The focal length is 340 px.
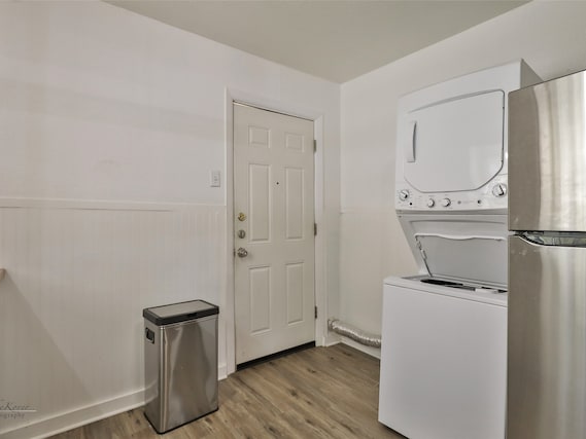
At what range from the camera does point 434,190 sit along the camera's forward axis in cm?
175

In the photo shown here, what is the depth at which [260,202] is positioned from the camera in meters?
2.74

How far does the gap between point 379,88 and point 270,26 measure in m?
1.12

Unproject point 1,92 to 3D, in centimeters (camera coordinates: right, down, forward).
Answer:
(-148, -65, 167)

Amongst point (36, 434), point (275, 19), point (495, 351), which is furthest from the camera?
point (275, 19)

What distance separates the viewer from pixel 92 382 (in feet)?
6.29

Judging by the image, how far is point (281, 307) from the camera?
2872mm

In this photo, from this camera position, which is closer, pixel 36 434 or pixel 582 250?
pixel 582 250

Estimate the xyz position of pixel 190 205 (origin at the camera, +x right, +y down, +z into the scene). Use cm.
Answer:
(-70, -10, 230)

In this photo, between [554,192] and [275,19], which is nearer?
[554,192]

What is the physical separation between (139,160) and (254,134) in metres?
0.95

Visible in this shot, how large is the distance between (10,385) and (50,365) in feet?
0.58

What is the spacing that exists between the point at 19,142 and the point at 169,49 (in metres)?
1.07

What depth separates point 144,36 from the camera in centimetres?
211

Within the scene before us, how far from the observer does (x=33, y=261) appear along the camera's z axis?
175 centimetres

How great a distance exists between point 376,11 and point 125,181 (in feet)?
6.09

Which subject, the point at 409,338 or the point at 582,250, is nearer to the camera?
the point at 582,250

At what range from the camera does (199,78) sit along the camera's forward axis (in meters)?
2.35

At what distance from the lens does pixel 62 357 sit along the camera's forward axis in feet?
5.98

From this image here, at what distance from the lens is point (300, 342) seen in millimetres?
2989

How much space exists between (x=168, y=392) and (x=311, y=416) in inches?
33.1

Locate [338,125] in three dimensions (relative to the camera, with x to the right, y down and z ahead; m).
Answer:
(0.43, -0.89, 3.24)

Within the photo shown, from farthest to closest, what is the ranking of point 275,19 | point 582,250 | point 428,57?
1. point 428,57
2. point 275,19
3. point 582,250
